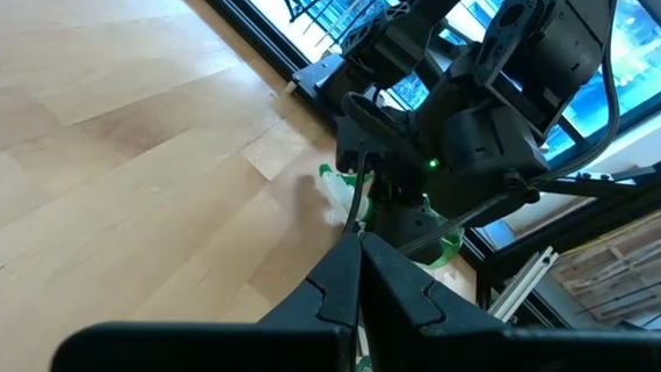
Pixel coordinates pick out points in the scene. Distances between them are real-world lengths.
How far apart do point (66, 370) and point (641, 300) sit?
13.135ft

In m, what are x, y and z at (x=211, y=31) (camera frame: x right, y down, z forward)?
(-0.160, -0.208, 0.498)

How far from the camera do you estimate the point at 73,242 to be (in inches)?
9.56

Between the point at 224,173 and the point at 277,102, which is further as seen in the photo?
the point at 277,102

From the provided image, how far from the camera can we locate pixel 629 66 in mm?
2630

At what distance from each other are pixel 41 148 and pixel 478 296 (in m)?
0.554

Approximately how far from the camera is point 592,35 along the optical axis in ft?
0.874

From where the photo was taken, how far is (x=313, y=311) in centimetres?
6.2

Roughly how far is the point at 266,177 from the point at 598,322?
3865 millimetres

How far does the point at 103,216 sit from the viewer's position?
0.266 meters

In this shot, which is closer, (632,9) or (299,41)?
(299,41)

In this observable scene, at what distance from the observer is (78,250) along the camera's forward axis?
24.2 centimetres

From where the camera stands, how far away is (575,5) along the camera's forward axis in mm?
259

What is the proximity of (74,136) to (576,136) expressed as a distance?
348.3 centimetres

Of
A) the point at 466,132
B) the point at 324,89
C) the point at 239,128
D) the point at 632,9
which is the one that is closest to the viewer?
the point at 466,132

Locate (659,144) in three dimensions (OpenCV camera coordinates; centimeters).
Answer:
(228.2, -29.1, 263.5)

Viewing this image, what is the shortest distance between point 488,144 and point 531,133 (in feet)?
0.138

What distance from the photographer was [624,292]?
306.4 centimetres

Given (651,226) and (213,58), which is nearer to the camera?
(213,58)

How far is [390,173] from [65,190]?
26.1 cm

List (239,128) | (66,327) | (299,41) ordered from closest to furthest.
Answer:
(66,327) < (239,128) < (299,41)

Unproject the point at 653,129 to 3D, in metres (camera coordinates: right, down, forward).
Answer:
(2.243, -0.395, 2.634)

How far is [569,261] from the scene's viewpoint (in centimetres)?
316.0
